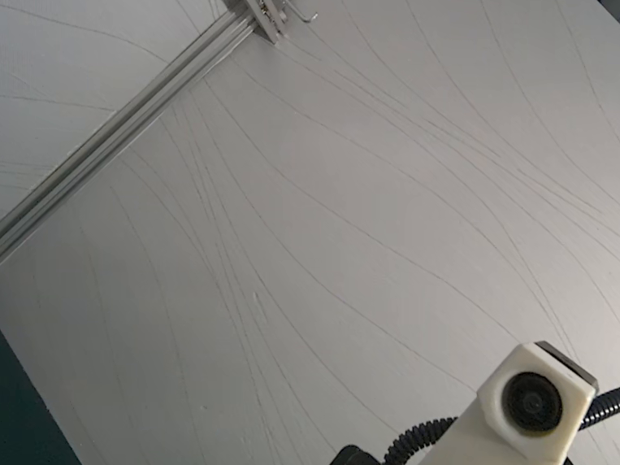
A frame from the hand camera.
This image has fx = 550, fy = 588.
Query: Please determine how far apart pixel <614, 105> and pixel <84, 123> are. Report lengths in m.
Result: Approximately 0.748 metres.
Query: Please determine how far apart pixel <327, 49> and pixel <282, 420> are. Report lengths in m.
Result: Approximately 0.509 metres.
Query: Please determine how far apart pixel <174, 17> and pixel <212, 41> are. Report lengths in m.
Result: Approximately 0.073 metres.
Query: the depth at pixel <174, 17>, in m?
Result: Approximately 0.780 metres.
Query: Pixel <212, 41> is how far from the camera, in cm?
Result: About 84.0 centimetres from the camera.
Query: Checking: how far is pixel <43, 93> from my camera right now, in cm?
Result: I'd say 74.0 centimetres.
